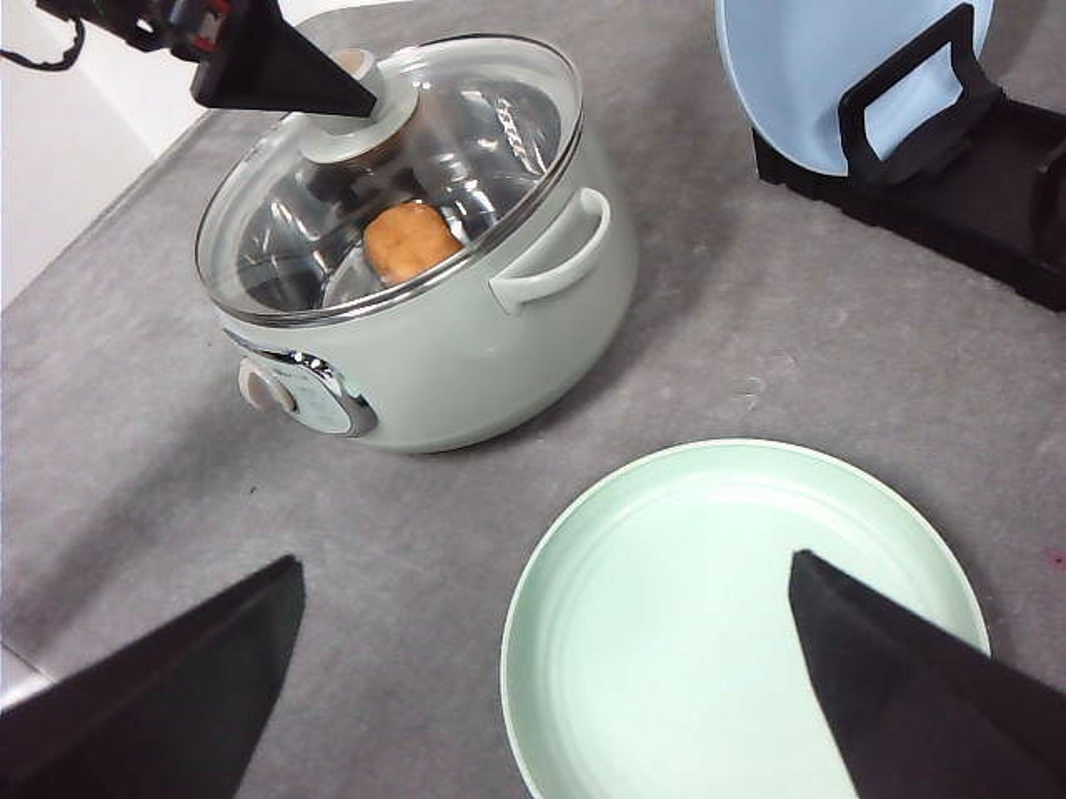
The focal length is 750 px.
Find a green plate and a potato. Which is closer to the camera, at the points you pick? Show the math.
Green plate: at (742, 625), depth ≈ 33.6 cm
Potato: at (412, 238), depth ≈ 44.2 cm
Compare the depths: 33.6 < 44.2
Closer to the camera: green plate
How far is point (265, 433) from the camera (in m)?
0.531
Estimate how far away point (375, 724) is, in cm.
37.4
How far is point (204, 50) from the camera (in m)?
0.351
